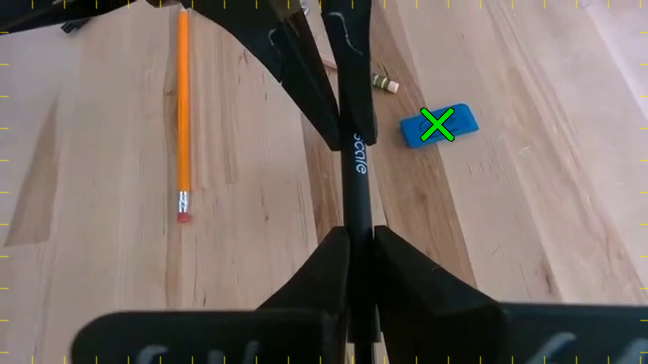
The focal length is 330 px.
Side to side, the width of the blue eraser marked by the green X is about 0.02 m.
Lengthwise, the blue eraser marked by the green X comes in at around 0.05 m.
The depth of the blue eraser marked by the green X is 0.22 m.
